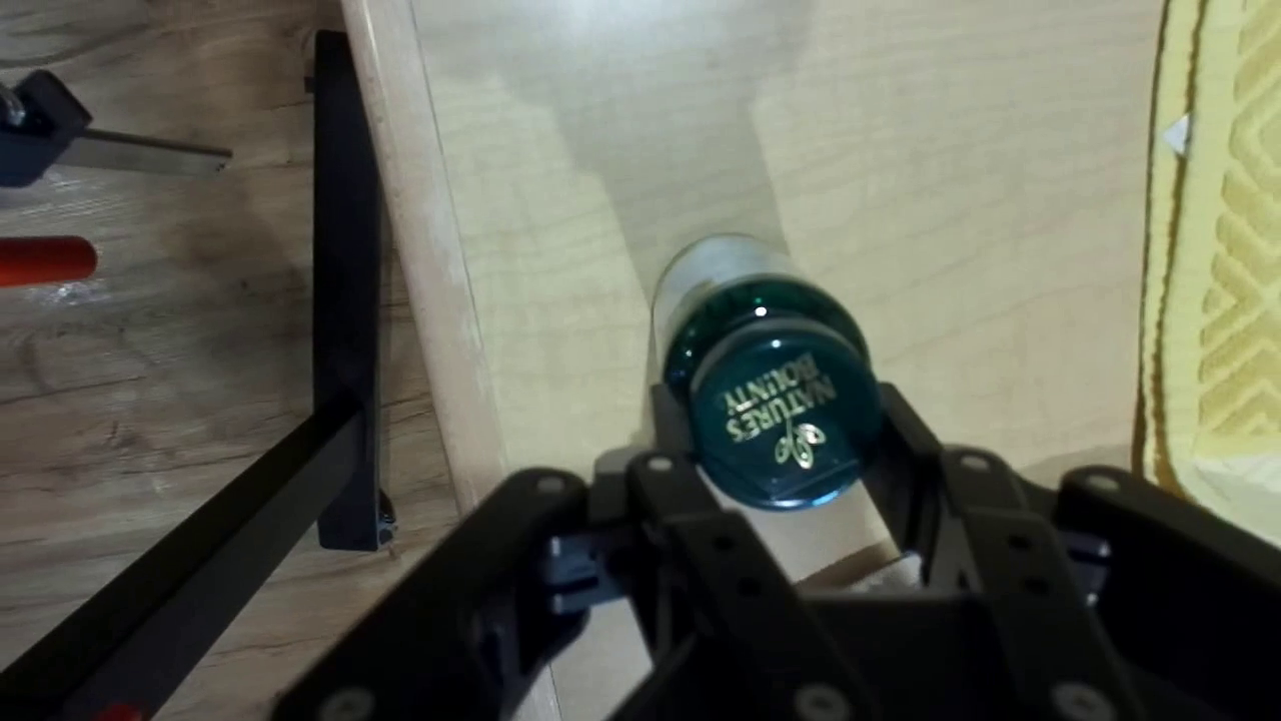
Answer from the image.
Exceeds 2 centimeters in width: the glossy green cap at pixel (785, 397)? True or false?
true

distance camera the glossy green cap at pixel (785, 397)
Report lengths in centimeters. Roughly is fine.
About 15 centimeters.

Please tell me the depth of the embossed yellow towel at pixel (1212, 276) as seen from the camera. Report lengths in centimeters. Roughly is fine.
Around 25 centimeters.

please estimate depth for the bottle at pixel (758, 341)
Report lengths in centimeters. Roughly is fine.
The bottle at pixel (758, 341) sits about 15 centimeters away.

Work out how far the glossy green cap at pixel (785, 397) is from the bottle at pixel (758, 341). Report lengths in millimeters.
I'd say 13 millimeters.

